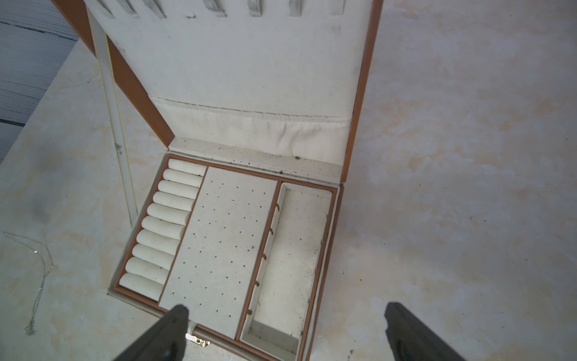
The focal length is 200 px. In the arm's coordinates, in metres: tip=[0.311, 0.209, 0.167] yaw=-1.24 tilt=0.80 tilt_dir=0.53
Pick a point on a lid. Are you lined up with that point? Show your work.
Lid: pixel (247, 72)
Going straight down, the gripper lands at: (308, 285)
Error right in the picture: about -0.037 m
Error up in the picture: about 0.154 m
Picture right, in the arm's axes = (cos(yaw), sin(yaw)) = (cos(-1.24), sin(-1.24)) = (0.325, -0.946)
Picture up, in the arm's axes = (-sin(yaw), cos(yaw)) = (0.946, 0.325)
Move = error right * picture right + error up * picture up = -0.037 * (0.325, -0.946) + 0.154 * (0.946, 0.325) = (0.134, 0.085) m
Target = tip + move = (0.311, 0.209) + (0.134, 0.085) = (0.445, 0.294) m
Length of the move = sqrt(0.134^2 + 0.085^2) = 0.159 m
Lined up (within 0.02 m)? 0.159 >= 0.02, so no
